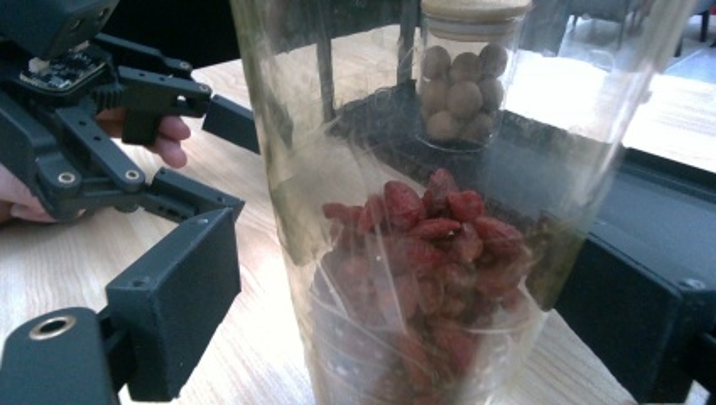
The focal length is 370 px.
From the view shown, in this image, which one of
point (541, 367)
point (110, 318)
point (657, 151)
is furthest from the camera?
point (657, 151)

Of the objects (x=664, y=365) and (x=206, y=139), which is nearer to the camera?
(x=664, y=365)

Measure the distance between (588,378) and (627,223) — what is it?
103 millimetres

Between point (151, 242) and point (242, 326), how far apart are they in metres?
0.089

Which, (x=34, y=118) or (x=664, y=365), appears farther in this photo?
(x=34, y=118)

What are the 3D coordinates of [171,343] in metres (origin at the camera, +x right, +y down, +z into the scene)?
(-0.035, 0.026, 0.068)

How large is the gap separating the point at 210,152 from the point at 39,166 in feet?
0.520

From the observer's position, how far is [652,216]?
20.5 centimetres

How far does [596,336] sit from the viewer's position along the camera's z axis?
79 millimetres

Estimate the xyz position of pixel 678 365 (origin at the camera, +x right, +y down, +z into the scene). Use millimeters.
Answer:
(56, 29, 64)

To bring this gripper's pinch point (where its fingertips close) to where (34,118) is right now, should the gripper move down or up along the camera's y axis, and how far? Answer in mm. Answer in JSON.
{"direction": "up", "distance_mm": 44}

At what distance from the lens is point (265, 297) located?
177 mm

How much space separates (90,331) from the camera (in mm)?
57

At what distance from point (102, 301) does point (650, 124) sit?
41.5 cm

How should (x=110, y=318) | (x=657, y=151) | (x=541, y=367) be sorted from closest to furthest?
(x=110, y=318) < (x=541, y=367) < (x=657, y=151)

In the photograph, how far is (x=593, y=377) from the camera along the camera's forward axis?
0.143m

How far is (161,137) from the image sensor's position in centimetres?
24.2

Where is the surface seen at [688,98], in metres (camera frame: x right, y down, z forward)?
(0.319, -0.100, 0.353)

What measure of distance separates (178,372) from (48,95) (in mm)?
157

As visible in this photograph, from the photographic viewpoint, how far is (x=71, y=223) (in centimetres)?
23.0

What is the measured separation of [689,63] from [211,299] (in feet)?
10.078

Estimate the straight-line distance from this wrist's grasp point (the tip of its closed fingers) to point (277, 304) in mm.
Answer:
88

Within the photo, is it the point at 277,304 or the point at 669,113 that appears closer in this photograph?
the point at 277,304

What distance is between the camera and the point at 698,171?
8.76 inches

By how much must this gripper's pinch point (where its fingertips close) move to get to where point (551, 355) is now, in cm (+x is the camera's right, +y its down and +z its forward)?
(7.1, 5.7, 3.9)

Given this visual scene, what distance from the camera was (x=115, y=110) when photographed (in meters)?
0.227

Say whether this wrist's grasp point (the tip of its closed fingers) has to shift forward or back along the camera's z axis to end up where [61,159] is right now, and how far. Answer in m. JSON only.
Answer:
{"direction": "forward", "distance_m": 0.038}
